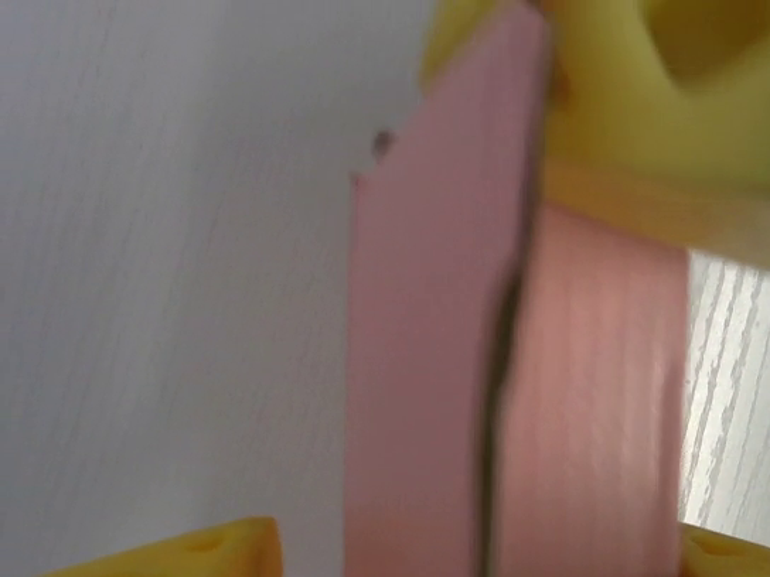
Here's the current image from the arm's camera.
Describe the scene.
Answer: A pink object with two flat faces and a dark gap between them stands out against a pale gray surface with a fine grain. A blurry yellow object covers the top right, and yellow tips show at the bottom corners.
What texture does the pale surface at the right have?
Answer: Wavy, wood-grain-like lines.
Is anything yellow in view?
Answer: Yes, there are yellow parts at the top right and along the bottom edge.
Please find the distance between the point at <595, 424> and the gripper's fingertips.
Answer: About 1.4 in
